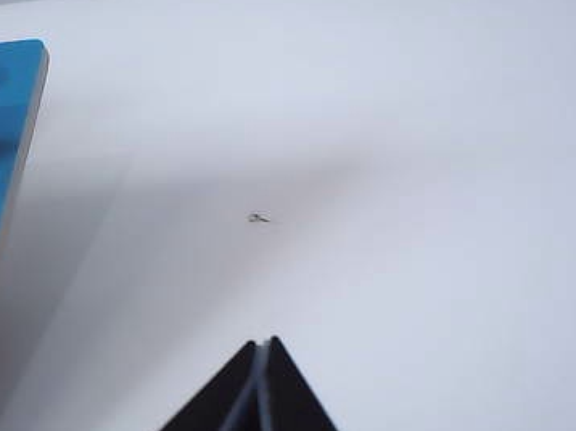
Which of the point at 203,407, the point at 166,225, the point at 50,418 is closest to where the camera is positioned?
the point at 203,407

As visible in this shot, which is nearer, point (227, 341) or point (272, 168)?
point (227, 341)

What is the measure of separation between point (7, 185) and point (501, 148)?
0.187m

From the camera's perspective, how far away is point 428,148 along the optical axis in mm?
303

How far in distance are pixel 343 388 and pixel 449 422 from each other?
32mm

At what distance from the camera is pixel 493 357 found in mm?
212

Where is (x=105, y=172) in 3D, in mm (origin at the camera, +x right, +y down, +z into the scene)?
(-82, -19, 333)

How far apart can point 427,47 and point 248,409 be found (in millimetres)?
313

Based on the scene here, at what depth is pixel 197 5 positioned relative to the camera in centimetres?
48.3

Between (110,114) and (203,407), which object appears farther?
(110,114)

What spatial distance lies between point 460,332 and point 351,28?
0.784 ft

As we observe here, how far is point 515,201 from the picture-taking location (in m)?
0.267

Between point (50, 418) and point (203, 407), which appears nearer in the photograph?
point (203, 407)

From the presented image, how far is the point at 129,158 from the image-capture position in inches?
13.38

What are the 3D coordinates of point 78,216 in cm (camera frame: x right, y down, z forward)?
(-8.8, 0.0, 30.8)

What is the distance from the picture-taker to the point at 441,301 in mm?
233

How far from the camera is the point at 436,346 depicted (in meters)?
0.218

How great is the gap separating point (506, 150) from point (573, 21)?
4.79 inches

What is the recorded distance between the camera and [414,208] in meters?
0.273

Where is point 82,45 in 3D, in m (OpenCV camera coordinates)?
(-0.127, -0.105, 0.461)

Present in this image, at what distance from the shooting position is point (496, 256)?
0.245 metres

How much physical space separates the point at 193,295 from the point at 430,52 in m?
0.193

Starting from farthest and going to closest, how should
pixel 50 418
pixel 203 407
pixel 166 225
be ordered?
pixel 166 225 → pixel 50 418 → pixel 203 407
